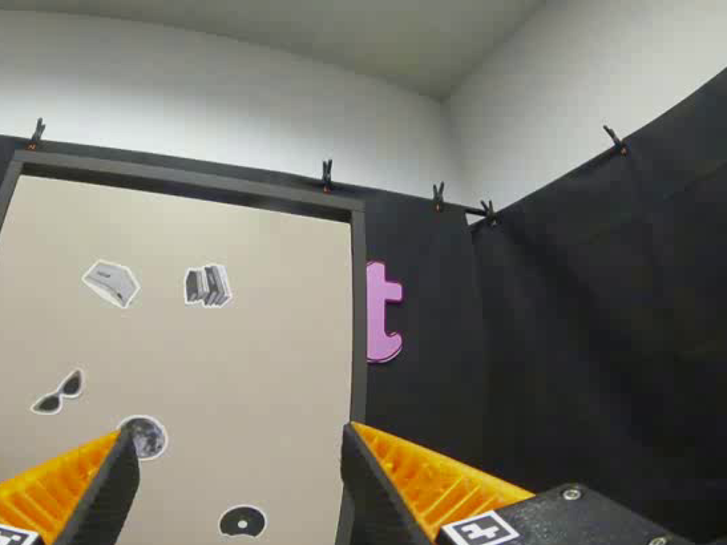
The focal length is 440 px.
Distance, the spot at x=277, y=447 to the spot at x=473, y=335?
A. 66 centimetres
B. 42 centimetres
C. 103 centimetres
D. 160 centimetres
C. 103 centimetres

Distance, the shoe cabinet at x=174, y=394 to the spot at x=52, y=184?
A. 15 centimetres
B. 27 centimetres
B. 27 centimetres

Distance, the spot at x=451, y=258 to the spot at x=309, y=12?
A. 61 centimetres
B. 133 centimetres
B. 133 centimetres

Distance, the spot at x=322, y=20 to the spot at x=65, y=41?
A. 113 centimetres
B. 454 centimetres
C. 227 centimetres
A. 113 centimetres

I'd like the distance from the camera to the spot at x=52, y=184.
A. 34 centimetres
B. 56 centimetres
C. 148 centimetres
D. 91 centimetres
A. 34 centimetres

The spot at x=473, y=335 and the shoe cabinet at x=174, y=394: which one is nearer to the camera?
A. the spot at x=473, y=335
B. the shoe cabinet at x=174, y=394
B. the shoe cabinet at x=174, y=394

